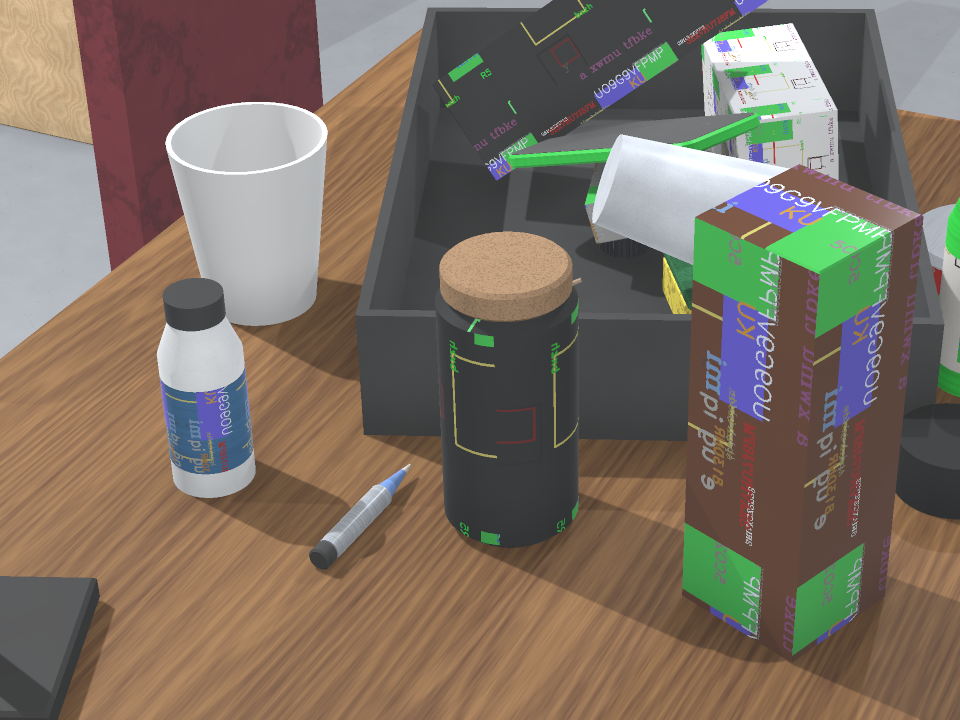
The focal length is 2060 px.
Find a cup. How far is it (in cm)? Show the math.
Position in the image: (254, 209)
Edges: (247, 102), (247, 324)
Size in pixels = 324 - 102 = 222 px
Physical size ≈ 13.1 cm
Distance = focal length · physical size / size in pixels = 2060 · 13.1 / 222 = 121.6 cm
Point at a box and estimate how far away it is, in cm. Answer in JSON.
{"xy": [773, 93], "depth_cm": 125.6}
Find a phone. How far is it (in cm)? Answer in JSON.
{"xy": [658, 131], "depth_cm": 119.9}
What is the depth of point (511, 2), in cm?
364.4
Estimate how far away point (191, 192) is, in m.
1.15
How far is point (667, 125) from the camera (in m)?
1.21
